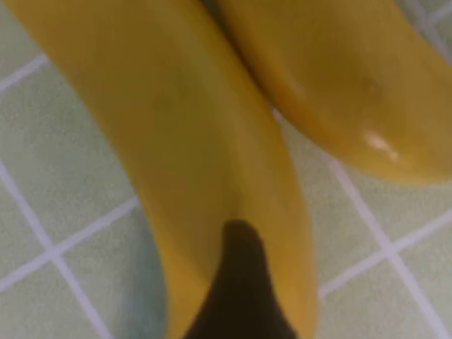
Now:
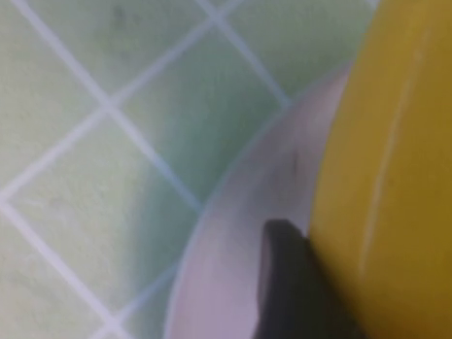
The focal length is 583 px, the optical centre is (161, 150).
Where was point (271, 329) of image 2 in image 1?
on the gripper
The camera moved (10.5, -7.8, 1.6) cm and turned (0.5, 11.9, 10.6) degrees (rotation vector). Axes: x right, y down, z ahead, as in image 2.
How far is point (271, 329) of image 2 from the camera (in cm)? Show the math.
Match in image 1: it moves with the camera, so can't triangulate
Depth by eye: about 7.6 cm
